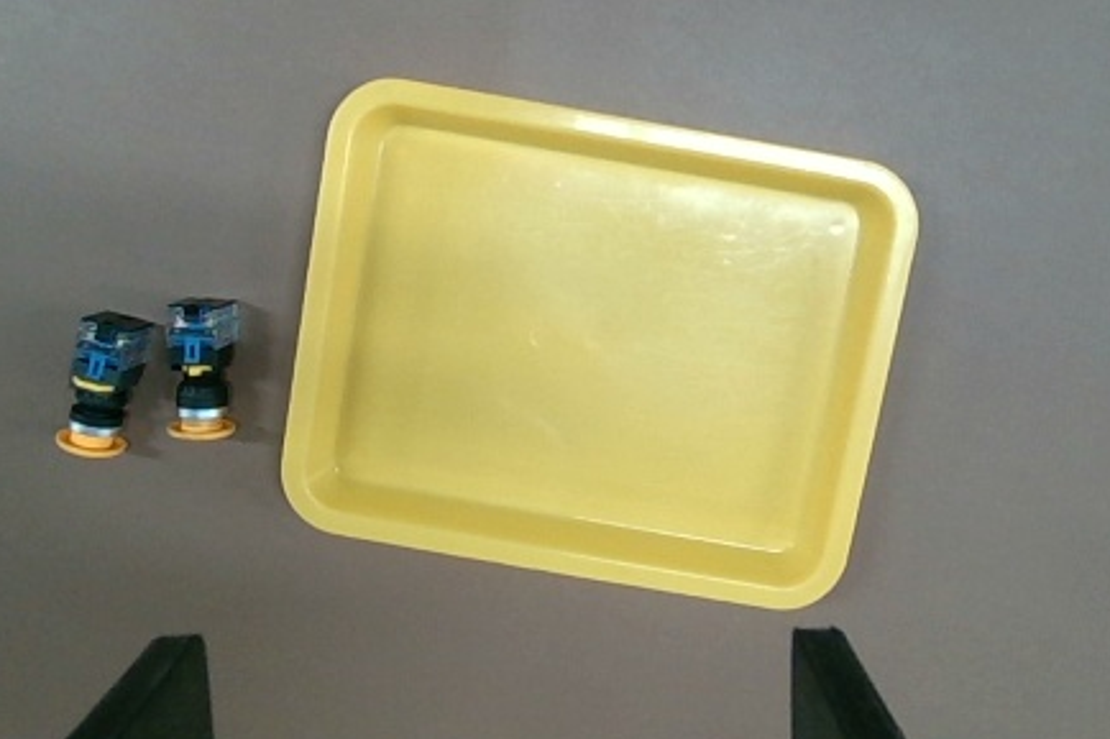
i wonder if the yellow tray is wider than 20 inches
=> no
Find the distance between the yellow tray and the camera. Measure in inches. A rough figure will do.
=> 23 inches
